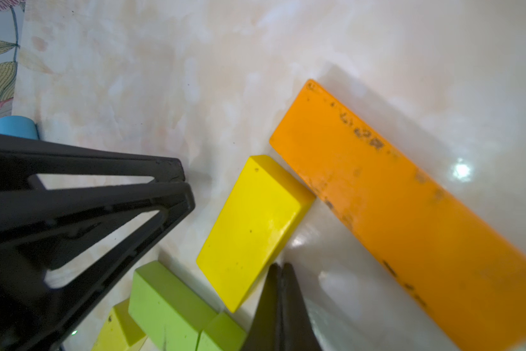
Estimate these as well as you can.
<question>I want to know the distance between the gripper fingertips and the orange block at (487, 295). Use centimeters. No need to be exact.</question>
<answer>7</answer>
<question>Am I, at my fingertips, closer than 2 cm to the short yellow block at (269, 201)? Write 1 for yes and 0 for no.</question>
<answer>0</answer>
